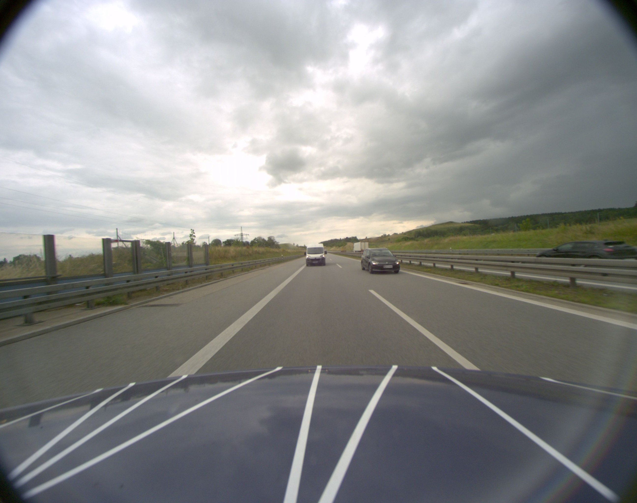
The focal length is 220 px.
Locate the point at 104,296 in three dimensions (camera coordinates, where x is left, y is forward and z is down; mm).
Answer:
(6376, 6613, 1239)

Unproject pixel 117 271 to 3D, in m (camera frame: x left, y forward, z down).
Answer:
(10.13, 11.20, 0.87)

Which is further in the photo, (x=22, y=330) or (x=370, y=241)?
(x=370, y=241)

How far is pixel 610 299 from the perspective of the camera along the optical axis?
18.7 ft

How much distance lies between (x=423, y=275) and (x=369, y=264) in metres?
4.38

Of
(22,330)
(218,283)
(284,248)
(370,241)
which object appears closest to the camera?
(22,330)

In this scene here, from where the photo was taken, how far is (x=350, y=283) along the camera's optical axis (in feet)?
36.3

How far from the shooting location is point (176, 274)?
1025cm

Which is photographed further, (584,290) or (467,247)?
(467,247)

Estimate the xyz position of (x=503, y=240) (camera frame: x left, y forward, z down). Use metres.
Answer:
(-25.03, 30.46, -1.79)

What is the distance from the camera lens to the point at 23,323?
5.63 metres

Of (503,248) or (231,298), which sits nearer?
(231,298)

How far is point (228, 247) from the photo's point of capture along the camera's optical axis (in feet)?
89.5

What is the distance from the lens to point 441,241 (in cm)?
4806

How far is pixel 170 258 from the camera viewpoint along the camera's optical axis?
11670mm

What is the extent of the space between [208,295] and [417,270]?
12910 millimetres

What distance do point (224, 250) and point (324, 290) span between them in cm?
1884

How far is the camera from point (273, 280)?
13.1m

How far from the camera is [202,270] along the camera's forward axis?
492 inches

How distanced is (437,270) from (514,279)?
4490mm

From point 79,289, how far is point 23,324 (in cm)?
122

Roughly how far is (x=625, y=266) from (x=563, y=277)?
4.21ft

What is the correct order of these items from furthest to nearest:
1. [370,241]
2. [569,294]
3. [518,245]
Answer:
1. [370,241]
2. [518,245]
3. [569,294]
